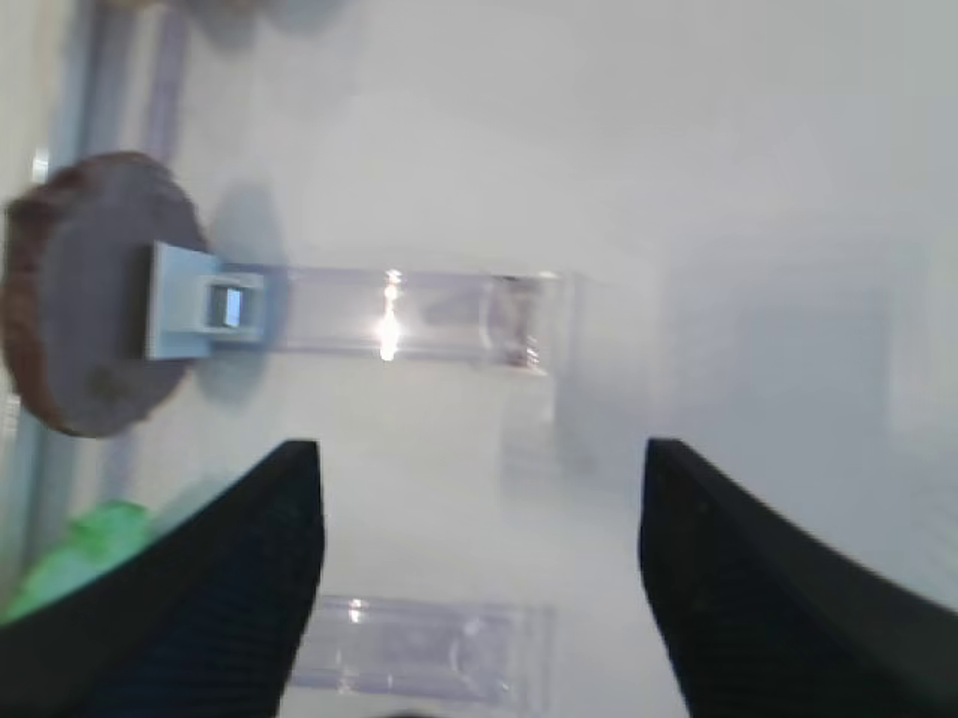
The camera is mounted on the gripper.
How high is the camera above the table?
10.6 inches.
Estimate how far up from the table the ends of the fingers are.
5.8 inches.
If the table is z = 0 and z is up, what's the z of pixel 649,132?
0.0 inches.
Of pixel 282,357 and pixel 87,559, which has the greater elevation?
Pixel 87,559.
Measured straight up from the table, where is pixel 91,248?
3.0 inches.
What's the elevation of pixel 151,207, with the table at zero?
2.0 inches.
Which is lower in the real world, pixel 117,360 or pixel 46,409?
Pixel 117,360.
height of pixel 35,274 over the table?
3.7 inches.
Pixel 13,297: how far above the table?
3.8 inches.
